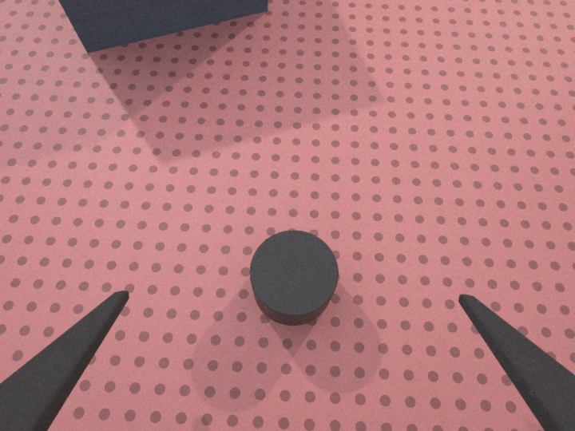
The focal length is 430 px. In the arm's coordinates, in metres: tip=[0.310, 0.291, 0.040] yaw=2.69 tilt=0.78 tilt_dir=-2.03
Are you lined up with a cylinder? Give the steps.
Cylinder: at (293, 277)
Where the gripper would land if lowered vertically: (293, 303)
Offset right in the picture ~ 0.000 m
Offset up in the picture ~ 0.009 m
Picture right, in the arm's axes = (cos(yaw), sin(yaw)) = (cos(2.69), sin(2.69)) = (-0.900, 0.436)
Picture up, in the arm's axes = (-sin(yaw), cos(yaw)) = (-0.436, -0.900)
Move = offset right * picture right + offset up * picture up = 0.000 * (-0.900, 0.436) + 0.009 * (-0.436, -0.900) = (-0.004, -0.008) m
Target = tip + move = (0.310, 0.291) + (-0.004, -0.008) = (0.306, 0.283) m
Distance to move = sqrt((-0.004)**2 + (-0.008)**2) = 0.009 m
Lined up (within 0.02 m)? 0.009 < 0.02, so yes
